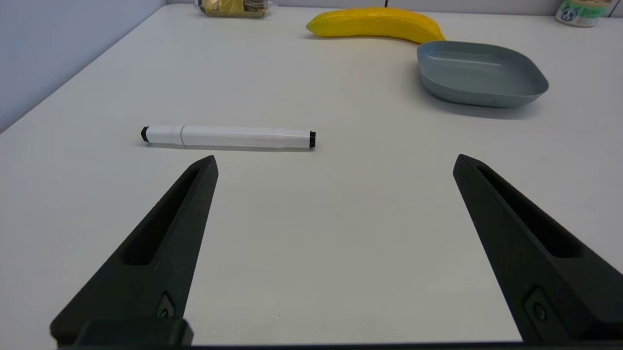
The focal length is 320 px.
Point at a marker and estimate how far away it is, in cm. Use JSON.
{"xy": [185, 135], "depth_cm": 27.9}
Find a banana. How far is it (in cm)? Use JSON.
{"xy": [390, 22], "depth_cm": 45.6}
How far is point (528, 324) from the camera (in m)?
0.079
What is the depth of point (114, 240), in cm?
21.1
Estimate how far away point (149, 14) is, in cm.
53.5
